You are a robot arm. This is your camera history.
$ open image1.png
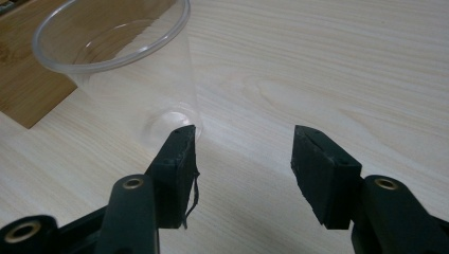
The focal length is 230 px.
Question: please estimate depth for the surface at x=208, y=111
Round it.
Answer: 19 cm

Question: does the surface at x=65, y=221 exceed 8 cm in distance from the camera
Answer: Yes

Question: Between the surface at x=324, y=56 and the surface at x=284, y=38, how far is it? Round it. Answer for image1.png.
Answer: 4 cm

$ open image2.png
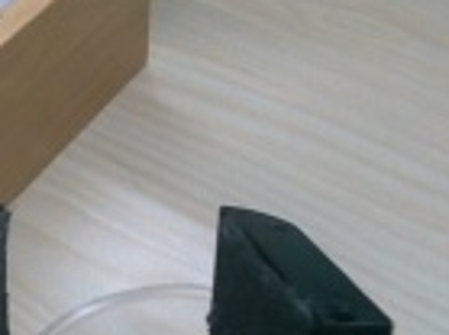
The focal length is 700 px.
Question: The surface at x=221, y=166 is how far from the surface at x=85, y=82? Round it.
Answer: 6 cm

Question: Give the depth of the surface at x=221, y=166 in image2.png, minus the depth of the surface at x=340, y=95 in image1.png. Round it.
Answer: 11 cm

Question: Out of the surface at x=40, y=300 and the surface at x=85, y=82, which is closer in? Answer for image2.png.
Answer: The surface at x=40, y=300

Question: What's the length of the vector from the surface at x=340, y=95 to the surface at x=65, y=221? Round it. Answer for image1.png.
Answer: 22 cm

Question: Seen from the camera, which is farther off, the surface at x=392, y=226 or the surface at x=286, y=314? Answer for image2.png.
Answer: The surface at x=392, y=226

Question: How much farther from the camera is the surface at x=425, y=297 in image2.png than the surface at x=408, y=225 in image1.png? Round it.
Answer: 21 cm

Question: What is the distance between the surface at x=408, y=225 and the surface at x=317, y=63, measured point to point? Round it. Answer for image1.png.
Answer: 18 cm

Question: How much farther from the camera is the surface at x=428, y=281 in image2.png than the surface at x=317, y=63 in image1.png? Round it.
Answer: 6 cm

